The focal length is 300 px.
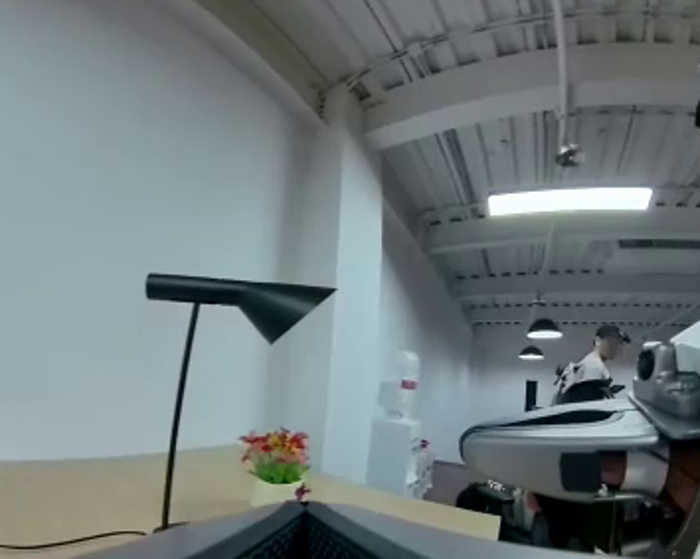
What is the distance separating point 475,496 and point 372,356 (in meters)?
0.89

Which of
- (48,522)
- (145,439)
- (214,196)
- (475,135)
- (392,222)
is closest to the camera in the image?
(48,522)

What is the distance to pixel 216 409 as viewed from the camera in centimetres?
97.4

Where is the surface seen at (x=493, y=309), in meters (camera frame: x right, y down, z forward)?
(2.738, 0.477, 5.574)

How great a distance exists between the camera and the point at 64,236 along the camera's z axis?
62.5 cm

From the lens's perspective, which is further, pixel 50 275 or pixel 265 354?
pixel 265 354

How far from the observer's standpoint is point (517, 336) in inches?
207.37

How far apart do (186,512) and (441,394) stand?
4030 millimetres

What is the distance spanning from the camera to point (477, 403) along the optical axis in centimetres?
511.9

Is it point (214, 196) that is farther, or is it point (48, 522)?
point (214, 196)

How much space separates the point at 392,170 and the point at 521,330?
13.375 feet

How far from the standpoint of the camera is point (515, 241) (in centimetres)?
333.3

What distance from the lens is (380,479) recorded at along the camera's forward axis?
1625 millimetres

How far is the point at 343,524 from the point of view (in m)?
0.07

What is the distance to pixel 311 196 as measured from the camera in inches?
65.83

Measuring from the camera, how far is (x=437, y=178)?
3.02 m

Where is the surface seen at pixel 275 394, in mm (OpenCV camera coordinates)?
(-338, 524, 1271)

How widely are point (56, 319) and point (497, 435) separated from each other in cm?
95.7

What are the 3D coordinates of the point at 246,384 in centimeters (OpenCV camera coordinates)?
(-42.8, 42.7, 112.8)

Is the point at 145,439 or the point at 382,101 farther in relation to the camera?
the point at 382,101

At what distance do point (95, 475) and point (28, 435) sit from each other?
0.729 feet

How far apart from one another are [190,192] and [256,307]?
84.4cm

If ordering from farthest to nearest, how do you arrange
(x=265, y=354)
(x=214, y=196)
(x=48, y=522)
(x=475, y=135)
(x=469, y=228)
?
1. (x=469, y=228)
2. (x=475, y=135)
3. (x=265, y=354)
4. (x=214, y=196)
5. (x=48, y=522)
